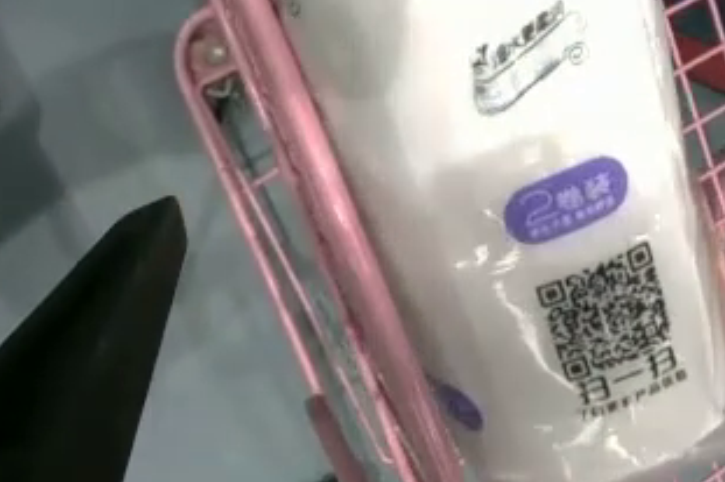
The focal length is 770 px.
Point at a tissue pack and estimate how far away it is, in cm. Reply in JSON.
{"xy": [530, 136], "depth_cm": 14.6}
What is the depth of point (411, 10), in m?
0.136
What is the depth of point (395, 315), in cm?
16.9
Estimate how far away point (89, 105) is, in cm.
83.7
